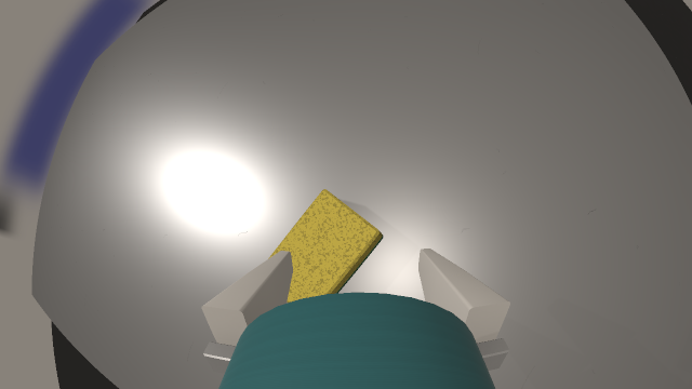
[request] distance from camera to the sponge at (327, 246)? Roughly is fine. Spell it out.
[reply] twenty centimetres
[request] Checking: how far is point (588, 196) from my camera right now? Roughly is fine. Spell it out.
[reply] seventeen centimetres
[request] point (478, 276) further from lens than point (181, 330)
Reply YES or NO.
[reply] NO
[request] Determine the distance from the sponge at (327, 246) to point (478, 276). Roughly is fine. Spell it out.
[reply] twelve centimetres
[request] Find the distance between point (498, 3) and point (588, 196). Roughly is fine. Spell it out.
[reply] twenty-seven centimetres
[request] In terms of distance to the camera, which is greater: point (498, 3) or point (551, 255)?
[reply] point (498, 3)
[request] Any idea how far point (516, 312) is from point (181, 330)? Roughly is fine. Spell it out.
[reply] thirty-three centimetres
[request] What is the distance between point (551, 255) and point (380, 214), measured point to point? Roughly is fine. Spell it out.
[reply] fifteen centimetres
